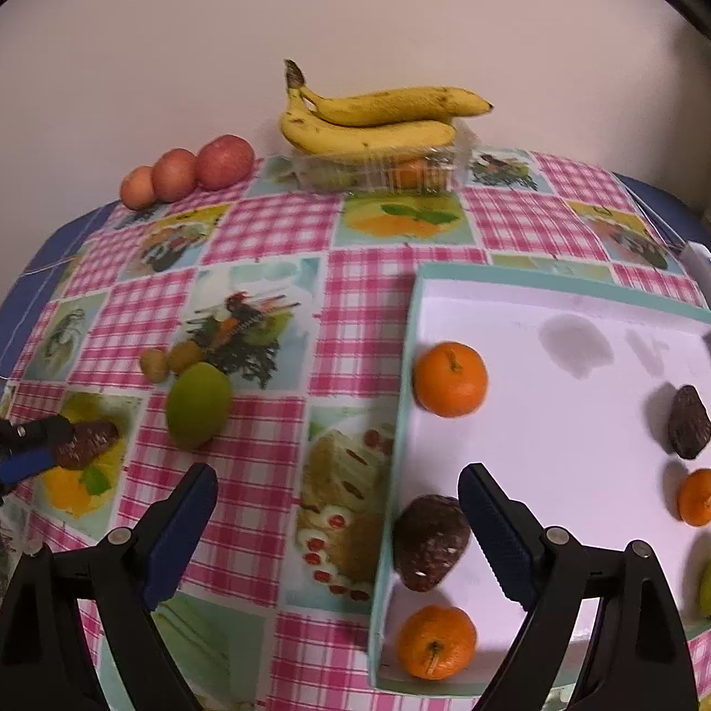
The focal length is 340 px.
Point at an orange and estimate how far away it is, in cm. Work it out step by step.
Position in the image: (450, 378)
Edges: (450, 342), (450, 417)
Span in the image = 417 - 342 = 75 px
Physical span ≈ 3.7 cm
Distance from the camera = focal length * physical span / span in the image = 340 * 3.7 / 75 = 16.8 cm
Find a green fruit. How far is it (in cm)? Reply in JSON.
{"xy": [198, 401], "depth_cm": 17.6}
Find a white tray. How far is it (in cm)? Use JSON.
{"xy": [587, 363], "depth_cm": 17.2}
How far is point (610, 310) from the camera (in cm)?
17.9
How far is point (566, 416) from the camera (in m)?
0.16
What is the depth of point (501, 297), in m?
0.20
